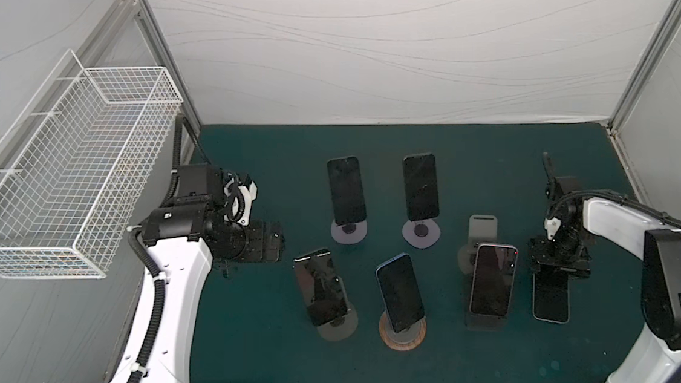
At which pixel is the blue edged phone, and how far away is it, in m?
(397, 283), 0.784 m
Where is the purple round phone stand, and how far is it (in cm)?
(421, 234), 102.3 cm
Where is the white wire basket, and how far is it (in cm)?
(65, 189), 70.4 cm
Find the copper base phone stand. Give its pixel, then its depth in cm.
(409, 337), 86.3 cm
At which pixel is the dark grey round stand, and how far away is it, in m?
(342, 328), 0.879 m
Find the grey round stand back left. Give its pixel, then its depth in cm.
(354, 233), 102.3 cm
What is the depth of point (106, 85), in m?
0.799
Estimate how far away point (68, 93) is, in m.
0.739
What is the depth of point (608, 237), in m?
0.673
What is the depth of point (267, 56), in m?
1.102
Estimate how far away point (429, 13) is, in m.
1.009
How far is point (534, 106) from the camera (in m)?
1.245
